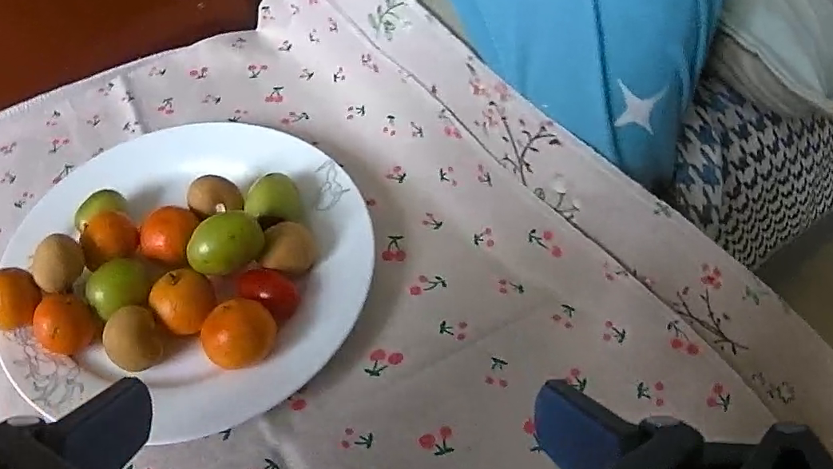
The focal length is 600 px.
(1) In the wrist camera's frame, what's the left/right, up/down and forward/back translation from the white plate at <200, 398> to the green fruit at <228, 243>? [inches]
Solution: right: 0.4 inches, up: 2.6 inches, forward: 0.8 inches
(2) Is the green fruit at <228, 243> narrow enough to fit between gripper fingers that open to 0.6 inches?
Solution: no
